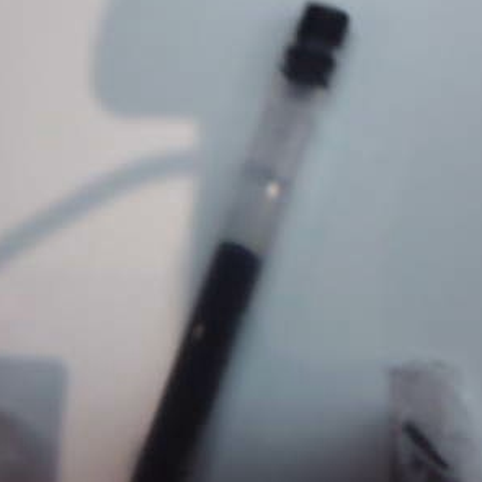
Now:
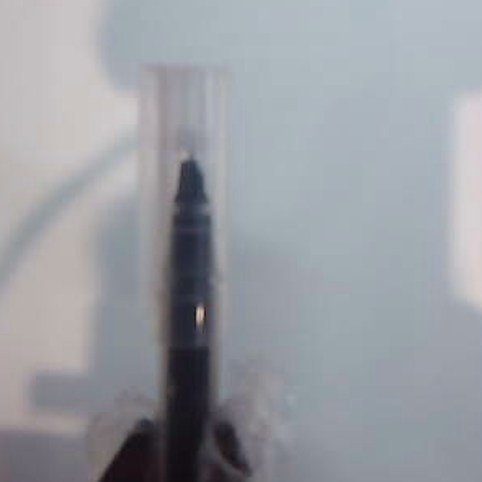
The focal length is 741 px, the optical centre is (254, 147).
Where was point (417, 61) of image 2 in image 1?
out of view
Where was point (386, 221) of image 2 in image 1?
out of view
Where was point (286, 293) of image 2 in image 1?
out of view
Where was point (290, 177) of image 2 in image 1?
out of view
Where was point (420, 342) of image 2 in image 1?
out of view
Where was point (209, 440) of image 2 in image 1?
on the gripper
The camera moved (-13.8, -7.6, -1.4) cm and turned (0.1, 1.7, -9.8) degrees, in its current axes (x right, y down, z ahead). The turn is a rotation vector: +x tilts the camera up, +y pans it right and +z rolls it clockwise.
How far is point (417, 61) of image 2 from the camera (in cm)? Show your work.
In image 1: out of view, so can't triangulate
Depth by eye: about 14.5 cm
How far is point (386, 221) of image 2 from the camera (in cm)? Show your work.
In image 1: out of view, so can't triangulate
Depth by eye: about 14.5 cm
